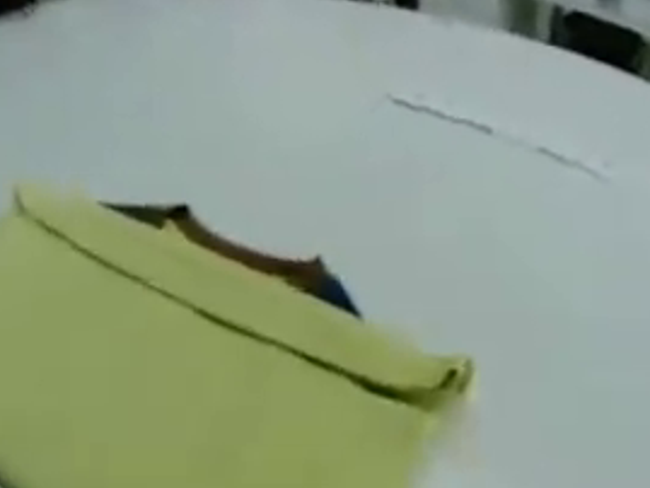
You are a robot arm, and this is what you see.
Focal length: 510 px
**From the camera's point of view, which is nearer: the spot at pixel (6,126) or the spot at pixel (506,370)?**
That would be the spot at pixel (506,370).

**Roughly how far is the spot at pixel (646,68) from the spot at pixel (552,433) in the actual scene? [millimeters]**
About 2664 mm apart.

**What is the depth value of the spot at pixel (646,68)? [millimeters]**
Roughly 2140 mm from the viewpoint.

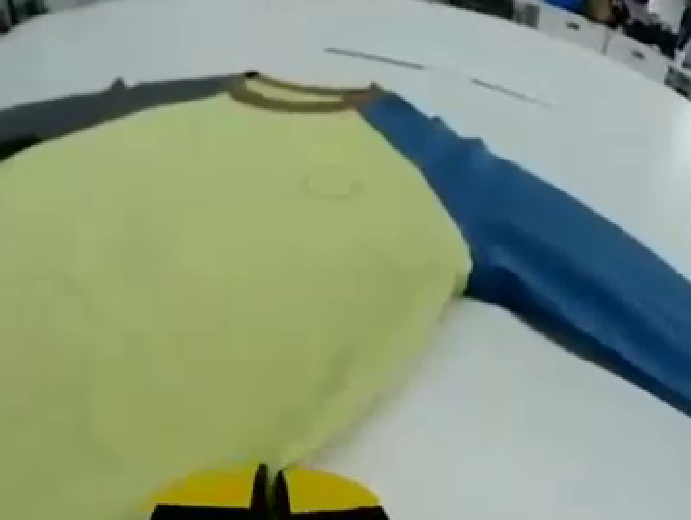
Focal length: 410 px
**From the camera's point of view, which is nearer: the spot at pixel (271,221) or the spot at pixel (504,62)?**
That would be the spot at pixel (271,221).

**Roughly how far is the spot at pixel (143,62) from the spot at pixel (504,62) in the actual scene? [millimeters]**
About 477 mm apart.

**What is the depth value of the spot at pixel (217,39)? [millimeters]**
Roughly 489 mm from the viewpoint.

